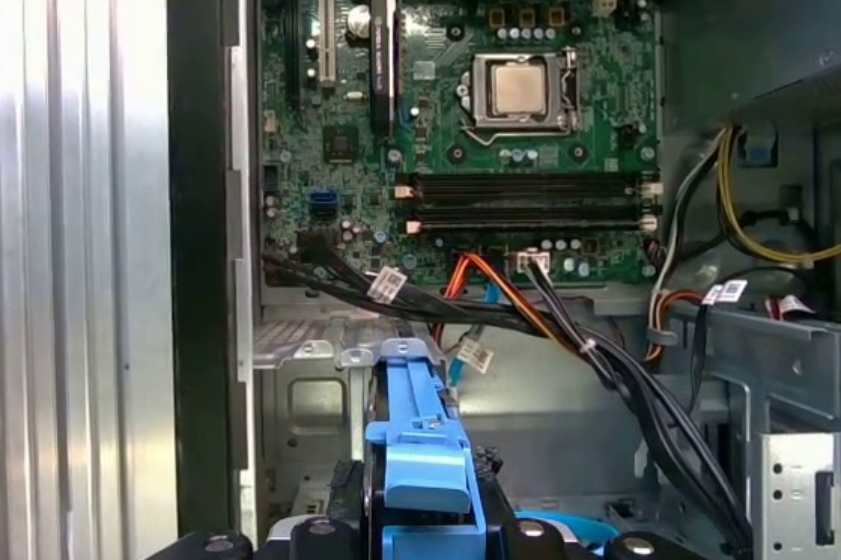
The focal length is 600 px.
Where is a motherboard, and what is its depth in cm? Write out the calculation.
Pixel: (456, 38)
Edge pixels: (261, 86), (655, 86)
Apparent size = 655 - 261 = 394 px
Physical size ≈ 24.5 cm
Depth = focal length * physical size / apparent size = 600 * 24.5 / 394 = 37.3 cm
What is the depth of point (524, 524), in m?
0.11
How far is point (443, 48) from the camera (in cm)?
36.7
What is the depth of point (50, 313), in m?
0.38
